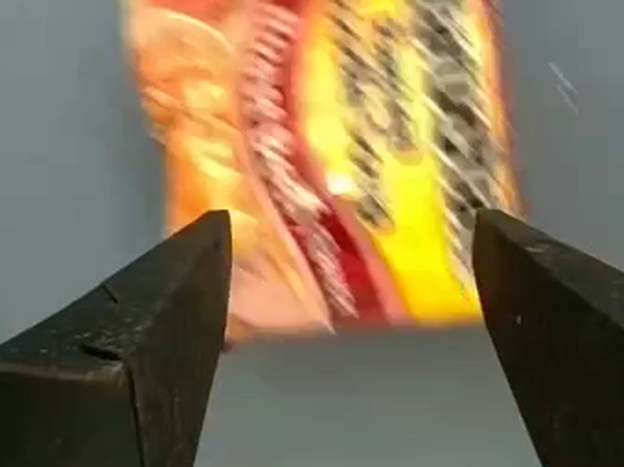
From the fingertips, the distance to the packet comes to 0.057 meters.
